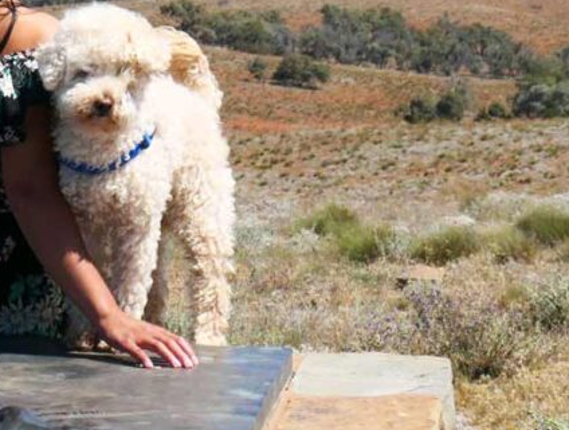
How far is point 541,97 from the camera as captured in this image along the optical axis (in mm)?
50592

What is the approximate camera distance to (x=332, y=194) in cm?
2438

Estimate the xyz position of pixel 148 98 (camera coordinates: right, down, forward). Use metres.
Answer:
(-0.36, -0.31, 4.03)

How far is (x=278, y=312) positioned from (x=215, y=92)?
515 centimetres

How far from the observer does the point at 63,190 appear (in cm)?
394

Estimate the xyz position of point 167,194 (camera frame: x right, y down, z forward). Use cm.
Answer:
(-32, -6, 406)

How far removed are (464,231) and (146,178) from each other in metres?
9.75

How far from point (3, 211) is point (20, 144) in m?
0.38

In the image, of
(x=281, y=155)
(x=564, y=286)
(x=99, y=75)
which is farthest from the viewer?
(x=281, y=155)

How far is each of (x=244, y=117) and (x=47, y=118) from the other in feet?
156

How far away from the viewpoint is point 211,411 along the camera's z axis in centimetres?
358

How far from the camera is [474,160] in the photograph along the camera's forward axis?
94.4ft

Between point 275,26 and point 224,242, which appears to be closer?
point 224,242

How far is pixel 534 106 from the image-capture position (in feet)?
165

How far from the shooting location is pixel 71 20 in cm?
377

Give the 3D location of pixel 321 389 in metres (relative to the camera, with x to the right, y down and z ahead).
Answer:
(0.11, 0.51, 4.55)

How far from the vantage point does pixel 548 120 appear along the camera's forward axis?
3601cm

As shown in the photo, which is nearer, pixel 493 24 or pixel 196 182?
pixel 196 182

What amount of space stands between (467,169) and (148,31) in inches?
943

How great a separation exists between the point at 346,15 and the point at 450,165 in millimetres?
49520

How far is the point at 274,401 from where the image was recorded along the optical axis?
159 inches

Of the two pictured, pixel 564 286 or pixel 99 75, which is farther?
pixel 564 286

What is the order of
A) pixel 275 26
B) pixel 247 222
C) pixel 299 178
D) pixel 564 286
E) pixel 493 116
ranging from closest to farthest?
pixel 564 286 < pixel 247 222 < pixel 299 178 < pixel 493 116 < pixel 275 26
